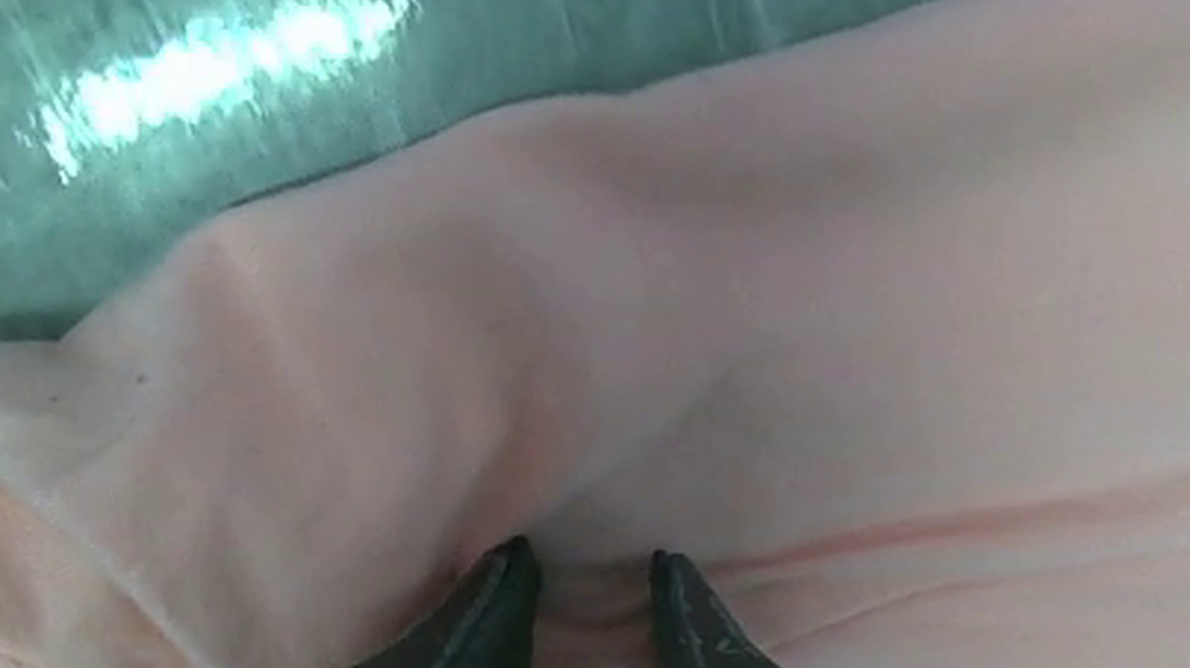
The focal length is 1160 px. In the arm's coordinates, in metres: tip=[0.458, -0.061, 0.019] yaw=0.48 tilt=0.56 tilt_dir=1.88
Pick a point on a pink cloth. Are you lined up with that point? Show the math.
Pink cloth: at (1079, 339)
Going straight down, the gripper lands at: (585, 564)
Gap right in the picture ≈ 0.063 m
Gap up in the picture ≈ 0.030 m
Picture right, in the arm's axes = (cos(yaw), sin(yaw)) = (cos(0.48), sin(0.48)) = (0.887, 0.462)
Picture up, in the arm's axes = (-sin(yaw), cos(yaw)) = (-0.462, 0.887)
Move = gap right · picture right + gap up · picture up = 0.063 · (0.887, 0.462) + 0.030 · (-0.462, 0.887) = (0.042, 0.056) m
Target = tip + move = (0.458, -0.061) + (0.042, 0.056) = (0.500, -0.005) m
Length of the move = √(0.042² + 0.056²) = 0.070 m
Lined up (within 0.02 m)? 0.070 ≥ 0.02, so no
